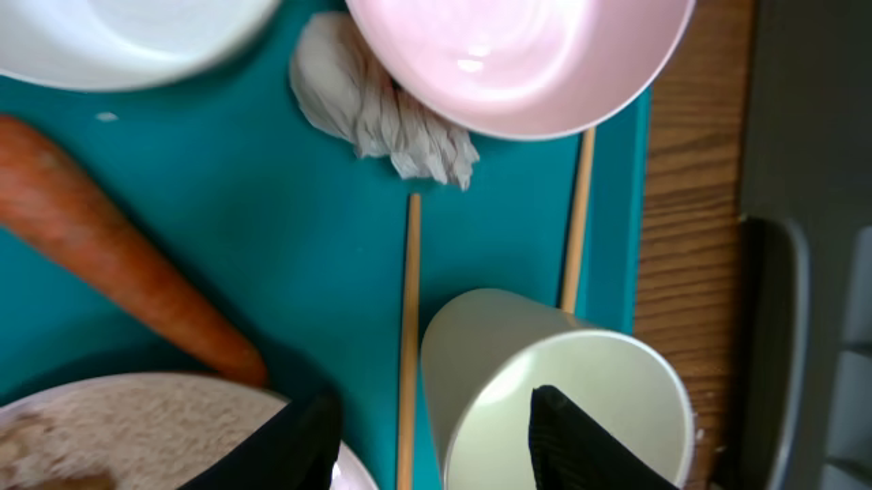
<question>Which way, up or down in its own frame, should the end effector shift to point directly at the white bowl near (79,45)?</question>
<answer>Move up.</answer>
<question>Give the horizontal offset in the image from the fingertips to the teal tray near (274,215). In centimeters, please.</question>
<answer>That's 6.4cm to the left.</answer>
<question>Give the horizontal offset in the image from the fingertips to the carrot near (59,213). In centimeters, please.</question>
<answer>That's 12.1cm to the left.</answer>
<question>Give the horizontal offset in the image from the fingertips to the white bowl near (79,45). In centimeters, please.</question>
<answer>That's 12.3cm to the left.</answer>
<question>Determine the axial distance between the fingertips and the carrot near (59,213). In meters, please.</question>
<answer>About 0.061m, forward only.</answer>
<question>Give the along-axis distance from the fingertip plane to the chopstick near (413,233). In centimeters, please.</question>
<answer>About 9.8cm along the axis.</answer>
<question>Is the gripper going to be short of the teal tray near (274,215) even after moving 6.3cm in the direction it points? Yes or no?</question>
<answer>Yes</answer>
